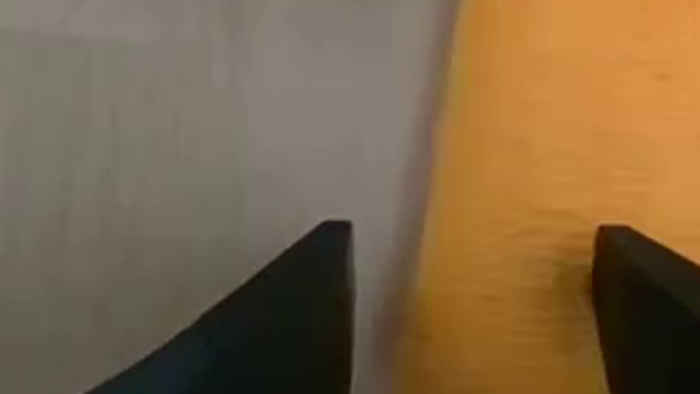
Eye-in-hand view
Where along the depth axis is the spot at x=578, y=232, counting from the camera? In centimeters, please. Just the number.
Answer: 11.9
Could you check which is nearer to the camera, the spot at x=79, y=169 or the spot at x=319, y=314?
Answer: spot at x=319, y=314
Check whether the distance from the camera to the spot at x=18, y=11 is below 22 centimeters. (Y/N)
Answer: Y
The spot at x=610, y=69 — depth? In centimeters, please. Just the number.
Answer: 12.2
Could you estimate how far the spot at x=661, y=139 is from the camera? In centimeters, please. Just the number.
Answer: 12.2
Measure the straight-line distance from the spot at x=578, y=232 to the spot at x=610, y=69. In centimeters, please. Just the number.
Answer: 2.5
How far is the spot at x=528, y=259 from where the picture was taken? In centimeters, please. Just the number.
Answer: 11.9
